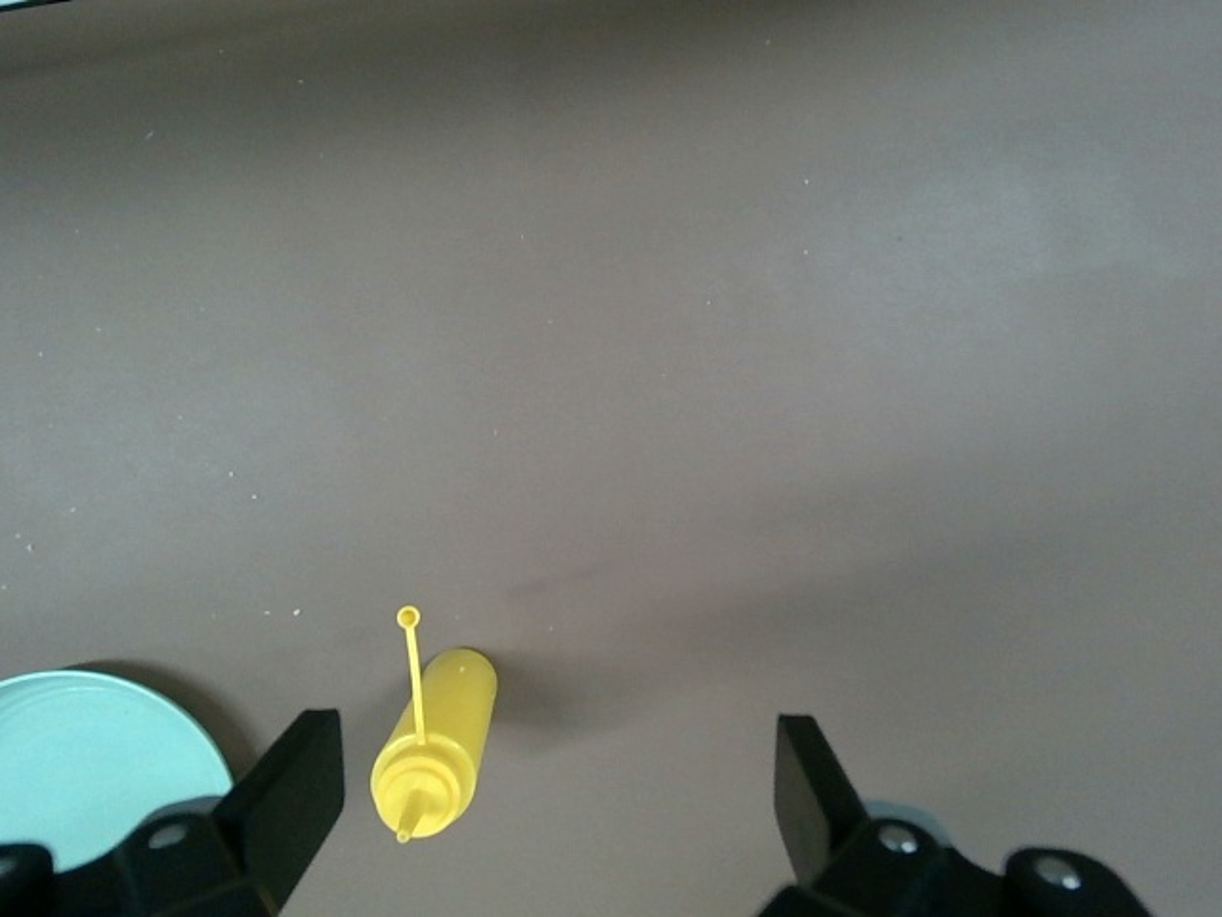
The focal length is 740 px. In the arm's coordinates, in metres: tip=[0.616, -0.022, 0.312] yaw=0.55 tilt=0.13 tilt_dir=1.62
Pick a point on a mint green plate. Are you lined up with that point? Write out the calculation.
Mint green plate: at (100, 753)
Going straight down, the gripper lands at: (563, 556)
Gap right in the picture ≈ -0.286 m
Gap up in the picture ≈ -0.117 m
Picture right, in the arm's axes = (cos(yaw), sin(yaw)) = (cos(0.55), sin(0.55)) = (0.853, 0.523)
Picture up, in the arm's axes = (-sin(yaw), cos(yaw)) = (-0.523, 0.853)
Move = gap right · picture right + gap up · picture up = -0.286 · (0.853, 0.523) + (-0.117) · (-0.523, 0.853) = (-0.183, -0.249) m
Target = tip + move = (0.616, -0.022) + (-0.183, -0.249) = (0.433, -0.271) m
Distance to move = √((-0.183)² + (-0.249)²) = 0.309 m
Lined up (within 0.02 m)? 0.309 ≥ 0.02, so no
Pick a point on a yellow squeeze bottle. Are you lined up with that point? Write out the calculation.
Yellow squeeze bottle: at (426, 768)
Going straight down, the gripper lands at: (563, 556)
Gap right in the picture ≈ -0.062 m
Gap up in the picture ≈ -0.076 m
Picture right, in the arm's axes = (cos(yaw), sin(yaw)) = (cos(0.55), sin(0.55)) = (0.853, 0.523)
Picture up, in the arm's axes = (-sin(yaw), cos(yaw)) = (-0.523, 0.853)
Move = gap right · picture right + gap up · picture up = -0.062 · (0.853, 0.523) + (-0.076) · (-0.523, 0.853) = (-0.013, -0.097) m
Target = tip + move = (0.616, -0.022) + (-0.013, -0.097) = (0.603, -0.119) m
Distance to move = √((-0.013)² + (-0.097)²) = 0.098 m
Lined up (within 0.02 m)? 0.098 ≥ 0.02, so no
